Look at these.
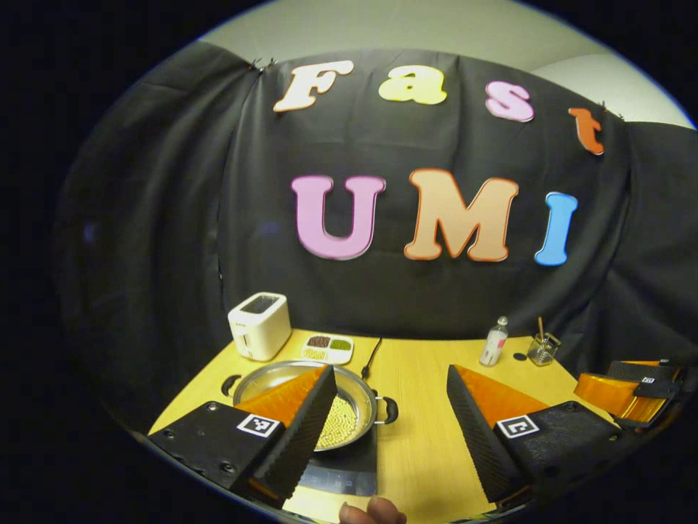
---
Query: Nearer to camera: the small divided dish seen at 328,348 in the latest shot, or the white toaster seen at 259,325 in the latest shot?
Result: the white toaster
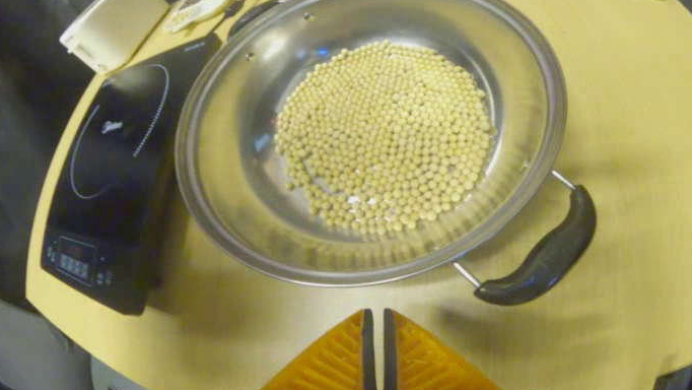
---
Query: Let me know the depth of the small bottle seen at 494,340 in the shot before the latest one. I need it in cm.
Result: 53.1 cm
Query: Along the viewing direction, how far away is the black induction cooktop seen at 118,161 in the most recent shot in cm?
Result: 27.4 cm
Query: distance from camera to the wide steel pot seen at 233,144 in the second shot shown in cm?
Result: 25.0 cm
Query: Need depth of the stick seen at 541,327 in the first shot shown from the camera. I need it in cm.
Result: 53.6 cm
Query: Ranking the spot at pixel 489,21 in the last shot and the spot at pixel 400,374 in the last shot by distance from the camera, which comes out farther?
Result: the spot at pixel 489,21 in the last shot
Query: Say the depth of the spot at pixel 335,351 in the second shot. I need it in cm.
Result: 11.1 cm
